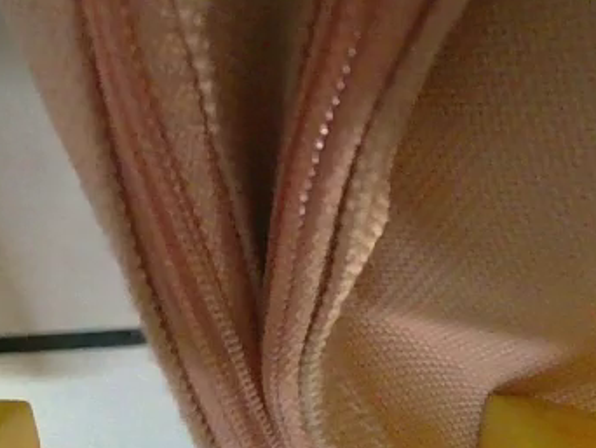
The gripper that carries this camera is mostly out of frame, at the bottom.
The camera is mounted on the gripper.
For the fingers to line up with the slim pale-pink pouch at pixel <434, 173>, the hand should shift 0.017 metres to the right.
